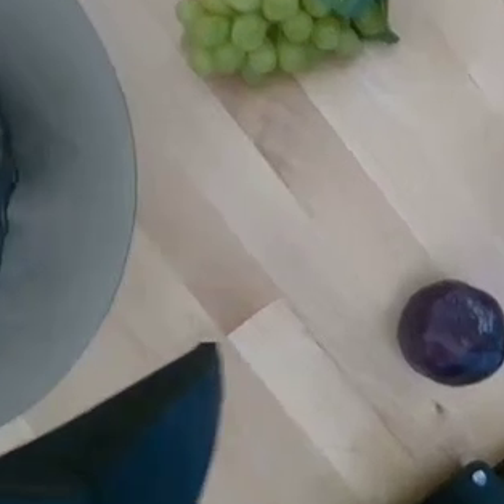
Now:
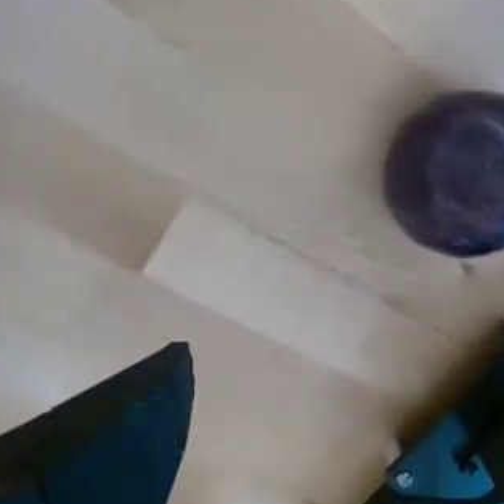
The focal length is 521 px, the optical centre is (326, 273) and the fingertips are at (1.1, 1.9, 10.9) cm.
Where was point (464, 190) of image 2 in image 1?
[446, 330]
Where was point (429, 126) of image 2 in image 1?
[433, 292]
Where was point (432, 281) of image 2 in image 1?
[412, 409]
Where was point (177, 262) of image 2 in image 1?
[251, 337]
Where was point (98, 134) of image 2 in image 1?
[242, 242]
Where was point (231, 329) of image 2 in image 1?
[267, 398]
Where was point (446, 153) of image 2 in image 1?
[439, 307]
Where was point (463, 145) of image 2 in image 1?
[450, 305]
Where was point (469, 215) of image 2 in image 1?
[446, 344]
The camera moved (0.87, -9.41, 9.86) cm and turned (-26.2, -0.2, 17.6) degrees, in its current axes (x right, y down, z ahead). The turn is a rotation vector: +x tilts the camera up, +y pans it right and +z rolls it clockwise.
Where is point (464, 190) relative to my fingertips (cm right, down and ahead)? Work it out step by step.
Match in image 1: (446, 330)
Lens distortion: small
With the camera's turn undone = (446, 330) rotated by (26.2, 0.2, -17.6) degrees = (431, 44)
Shift in y = 44 − 190 = -146 px
Pixels from centre = 44 − 273 = -229 px
Depth = (focal length × move down − pixels from centre × move ahead) ÷ shift = (521 × (-9.41) − (-229) × 9.86) ÷ (-146) = (-4902.61 − (-2257.94)) ÷ (-146) = -2644.67 ÷ (-146) = 18.1 cm
Right of the camera = (x − centre x) × depth ÷ focal length = (464 − 326) × 18.1 ÷ 521 = 4.8 cm
Down from the camera = (y − centre y) × depth ÷ focal length = (190 − 273) × 18.1 ÷ 521 = -2.9 cm
Offset = (right, down, depth) − fingertips = (4.8, -2.9, 18.1) − (1.1, 1.9, 10.9) = (3.7, -4.8, 7.2) cm
Is that point where the fingertips would close? no
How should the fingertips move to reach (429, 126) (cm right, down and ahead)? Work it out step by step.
Match in image 1: (433, 292)
Lens distortion: small
With the camera's turn undone = (433, 292) rotated by (26.2, 0.2, -17.6) degrees = (408, 4)
Shift in y = 4 − 126 = -122 px
Pixels from centre = 4 − 273 = -269 px
Depth = (focal length × move down − pixels from centre × move ahead) ÷ shift = (521 × (-9.41) − (-269) × 9.86) ÷ (-122) = (-4902.61 − (-2652.34)) ÷ (-122) = -2250.27 ÷ (-122) = 18.4 cm
Right of the camera = (x − centre x) × depth ÷ focal length = (429 − 326) × 18.4 ÷ 521 = 3.6 cm
Down from the camera = (y − centre y) × depth ÷ focal length = (126 − 273) × 18.4 ÷ 521 = -5.2 cm
Offset = (right, down, depth) − fingertips = (3.6, -5.2, 18.4) − (1.1, 1.9, 10.9) = (2.5, -7.1, 7.5) cm
Is that point where the fingertips would close? no
